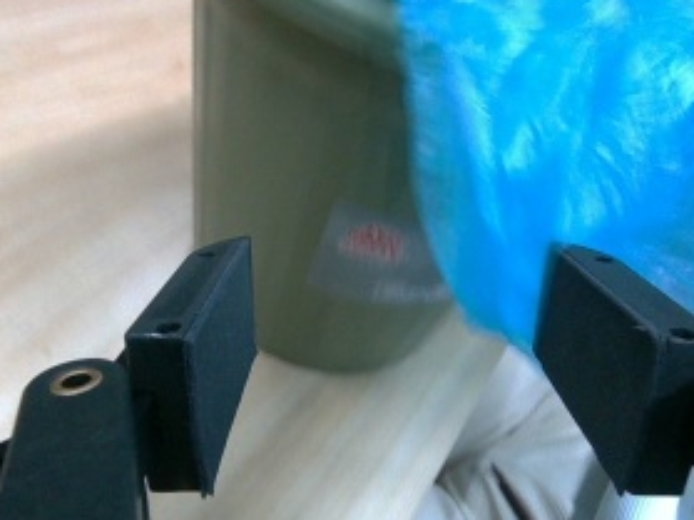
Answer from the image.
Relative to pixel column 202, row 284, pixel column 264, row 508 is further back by 152 mm.
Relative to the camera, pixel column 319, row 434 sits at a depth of 269 mm.
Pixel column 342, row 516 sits 245 mm from the camera.
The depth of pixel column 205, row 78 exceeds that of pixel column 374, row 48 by 58 mm.
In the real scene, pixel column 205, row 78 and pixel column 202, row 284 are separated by 147 mm, point to point.
